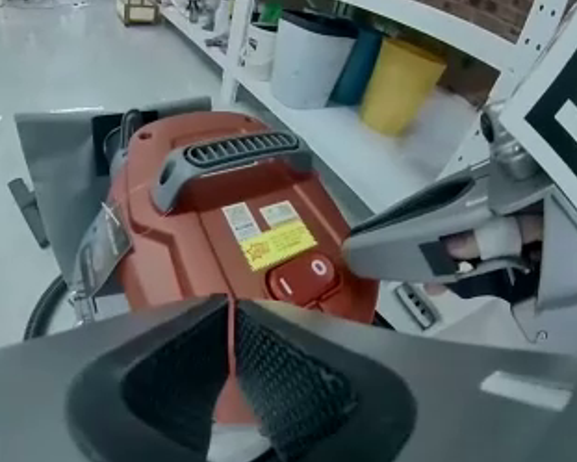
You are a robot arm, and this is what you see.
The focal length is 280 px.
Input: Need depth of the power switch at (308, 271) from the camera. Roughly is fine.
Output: The z-distance from the camera to the power switch at (308, 271) is 203 mm.
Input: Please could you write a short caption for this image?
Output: Grippers reach toward a red machine beside white storage shelves.
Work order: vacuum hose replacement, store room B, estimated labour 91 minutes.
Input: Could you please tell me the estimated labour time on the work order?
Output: 91 minutes
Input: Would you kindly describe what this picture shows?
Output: A red machine with a grey handle and a rocker switch sits in front of a gripper's jaws, with a second hand-held gripper at the right and bins on white shelves behind.
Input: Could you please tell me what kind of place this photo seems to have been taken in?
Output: It looks like a workshop or storage area with white shelving and a shiny pale floor.
